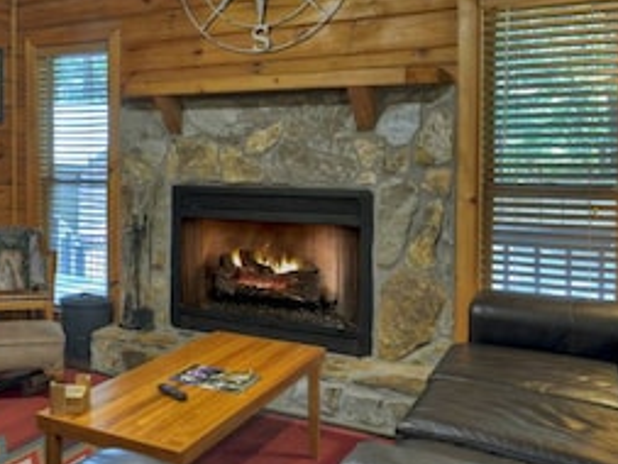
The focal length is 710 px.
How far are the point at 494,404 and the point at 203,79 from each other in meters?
2.39

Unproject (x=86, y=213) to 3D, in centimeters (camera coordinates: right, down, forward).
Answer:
(-147, -11, 452)

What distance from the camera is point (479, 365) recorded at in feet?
9.55

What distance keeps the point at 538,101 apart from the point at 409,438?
6.46 ft

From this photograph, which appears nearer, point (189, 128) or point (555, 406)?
point (555, 406)

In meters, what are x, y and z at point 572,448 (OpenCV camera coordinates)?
(0.67, 0.57, 2.25)

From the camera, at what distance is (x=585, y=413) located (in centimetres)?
251

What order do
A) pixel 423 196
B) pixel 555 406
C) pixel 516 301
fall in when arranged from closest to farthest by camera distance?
pixel 555 406
pixel 516 301
pixel 423 196

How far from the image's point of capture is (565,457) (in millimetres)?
2204

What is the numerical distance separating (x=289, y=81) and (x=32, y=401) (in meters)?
2.16

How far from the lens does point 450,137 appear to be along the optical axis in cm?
377

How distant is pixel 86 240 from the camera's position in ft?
14.9

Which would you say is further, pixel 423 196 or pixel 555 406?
pixel 423 196

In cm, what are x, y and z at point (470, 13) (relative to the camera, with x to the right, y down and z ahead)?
(74, -106, 366)

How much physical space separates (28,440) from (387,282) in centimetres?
196

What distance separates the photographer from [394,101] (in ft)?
12.7

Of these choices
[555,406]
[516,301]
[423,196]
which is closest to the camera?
[555,406]

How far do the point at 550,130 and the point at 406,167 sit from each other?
0.65 metres

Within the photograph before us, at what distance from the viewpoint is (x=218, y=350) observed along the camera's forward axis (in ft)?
10.3

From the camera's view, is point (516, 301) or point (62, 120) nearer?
point (516, 301)

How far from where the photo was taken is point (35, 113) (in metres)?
4.54

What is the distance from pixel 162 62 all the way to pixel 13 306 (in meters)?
1.72

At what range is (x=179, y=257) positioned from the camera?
4294mm
